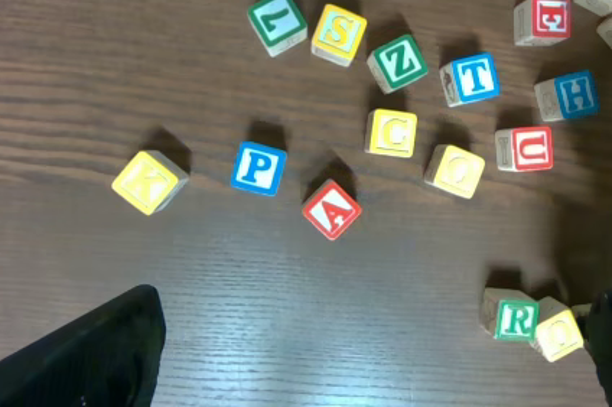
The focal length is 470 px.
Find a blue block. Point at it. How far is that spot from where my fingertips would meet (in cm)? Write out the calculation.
Where the fingertips would meet: at (368, 313), depth ≈ 9.5 cm
Blue block: at (259, 162), depth ≈ 30.7 cm
Ahead = object depth − fingertip depth = 30.7 − 9.5 = 21.2 cm
Right of the fingertips ≈ -7.4 cm
Down from the fingertips ≈ -2.4 cm
Straight-line distance = √(ahead² + right² + down²) = √(21.2² + (-7.4)² + (-2.4)²) = 22.6 cm
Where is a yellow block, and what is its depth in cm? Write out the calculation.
Position in the image: (393, 124)
Edges: (368, 130), (415, 136)
Apparent span = √((415 − 368)² + (136 − 130)²) = 47 px
Real span ≈ 3.3 cm
Depth = focal length × real span ÷ apparent span = 470 × 3.3 ÷ 47 = 33.0 cm
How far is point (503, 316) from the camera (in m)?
0.329
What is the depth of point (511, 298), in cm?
33.8
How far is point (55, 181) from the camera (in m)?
0.317
